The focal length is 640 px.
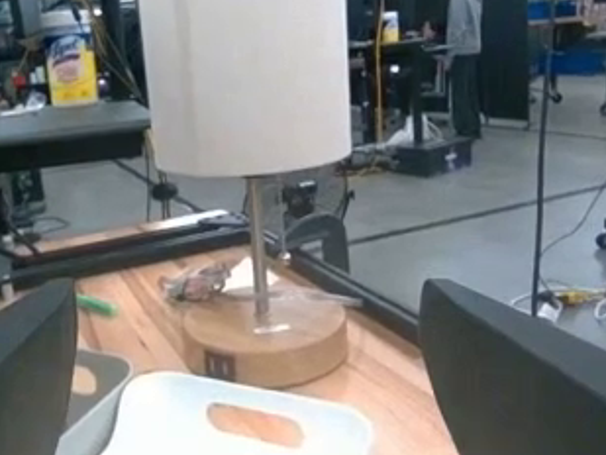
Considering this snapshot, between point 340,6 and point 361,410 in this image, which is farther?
point 361,410

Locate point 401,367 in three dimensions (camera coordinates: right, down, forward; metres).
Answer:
(0.074, 0.111, 0.528)

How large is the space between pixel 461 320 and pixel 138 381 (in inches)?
11.46

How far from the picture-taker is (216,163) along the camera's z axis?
1.407 feet

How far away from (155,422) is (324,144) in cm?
21.5

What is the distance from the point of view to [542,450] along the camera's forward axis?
8.3 cm

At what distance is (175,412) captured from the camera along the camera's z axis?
1.161ft

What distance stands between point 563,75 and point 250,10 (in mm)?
6569

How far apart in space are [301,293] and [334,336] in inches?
3.12

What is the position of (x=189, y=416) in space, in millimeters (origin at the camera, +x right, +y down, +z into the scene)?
(-65, 106, 356)

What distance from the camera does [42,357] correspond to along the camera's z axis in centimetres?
8.2

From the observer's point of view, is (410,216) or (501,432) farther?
(410,216)

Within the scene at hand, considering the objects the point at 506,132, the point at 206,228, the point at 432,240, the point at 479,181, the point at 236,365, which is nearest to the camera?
the point at 236,365

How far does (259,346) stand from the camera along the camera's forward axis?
1.641 ft

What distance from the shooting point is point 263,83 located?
41.3 centimetres

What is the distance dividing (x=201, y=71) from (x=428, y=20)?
520.3 centimetres

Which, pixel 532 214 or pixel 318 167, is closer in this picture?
pixel 318 167

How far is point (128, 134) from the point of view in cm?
103.4

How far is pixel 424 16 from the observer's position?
5247 millimetres

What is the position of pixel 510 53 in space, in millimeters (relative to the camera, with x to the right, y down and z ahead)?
(1441, -1234, 4744)

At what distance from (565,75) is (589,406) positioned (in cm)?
686.7

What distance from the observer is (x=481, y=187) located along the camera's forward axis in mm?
4602

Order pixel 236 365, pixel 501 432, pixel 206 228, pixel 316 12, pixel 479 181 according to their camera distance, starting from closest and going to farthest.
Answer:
pixel 501 432 < pixel 316 12 < pixel 236 365 < pixel 206 228 < pixel 479 181
